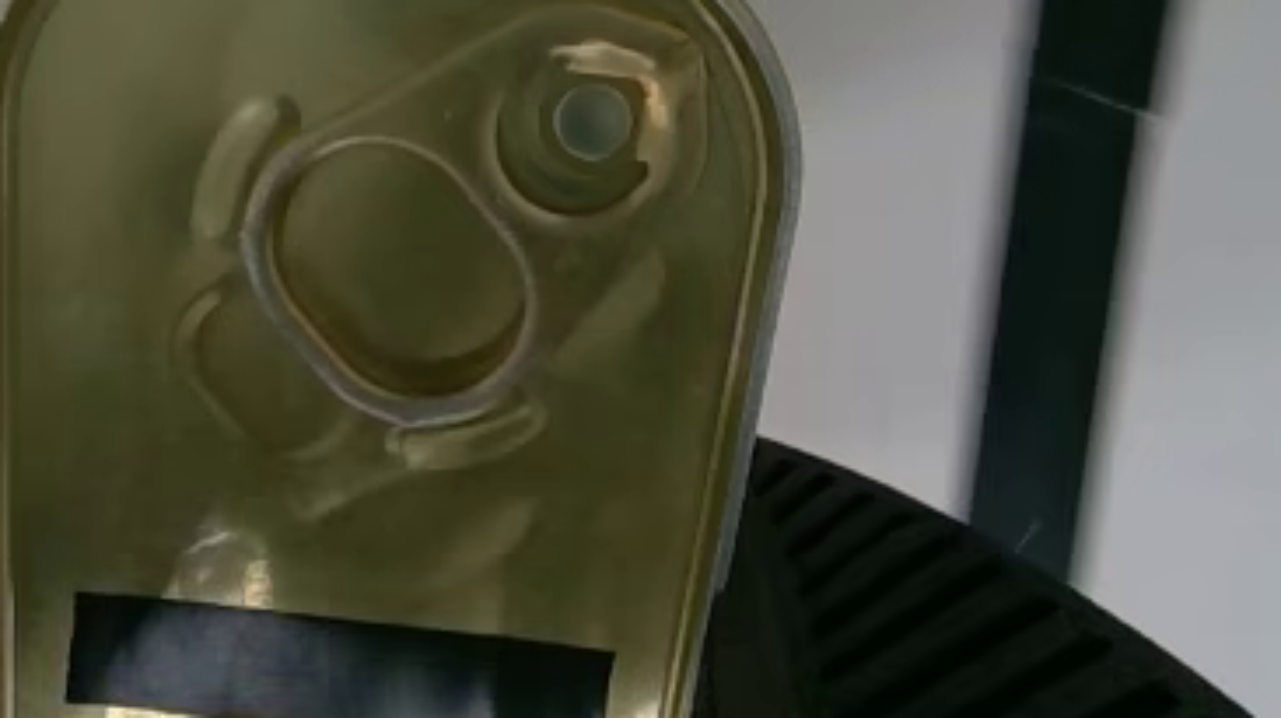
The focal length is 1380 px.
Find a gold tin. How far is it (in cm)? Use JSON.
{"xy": [383, 190], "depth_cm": 9.0}
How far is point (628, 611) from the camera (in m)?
0.10
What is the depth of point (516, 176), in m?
0.09
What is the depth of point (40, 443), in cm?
9.5
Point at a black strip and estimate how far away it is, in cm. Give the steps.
Location: (166, 656)
Edges: (71, 643), (603, 706)
Size in pixels = √((603 − 71)² + (706 − 643)²) = 536 px
Actual size ≈ 3.8 cm
Depth = focal length × actual size ÷ size in pixels = 1380 × 3.8 ÷ 536 = 9.8 cm
